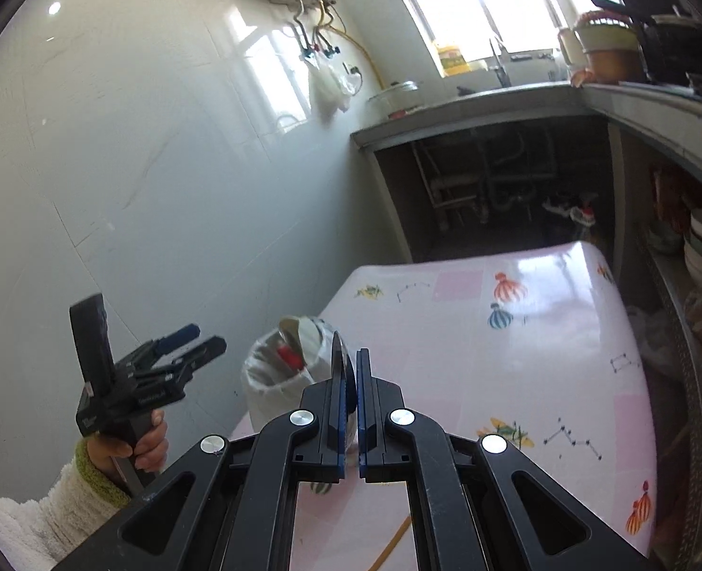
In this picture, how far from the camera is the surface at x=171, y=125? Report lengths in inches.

about 21.4 in

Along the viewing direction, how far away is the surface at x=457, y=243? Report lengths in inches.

about 61.5 in

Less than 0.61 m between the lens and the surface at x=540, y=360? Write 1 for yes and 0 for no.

1

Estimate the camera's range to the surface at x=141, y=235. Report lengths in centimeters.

about 51.6 cm

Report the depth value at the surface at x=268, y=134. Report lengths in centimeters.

about 79.2 cm

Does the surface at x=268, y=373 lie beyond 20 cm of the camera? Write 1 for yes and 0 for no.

1

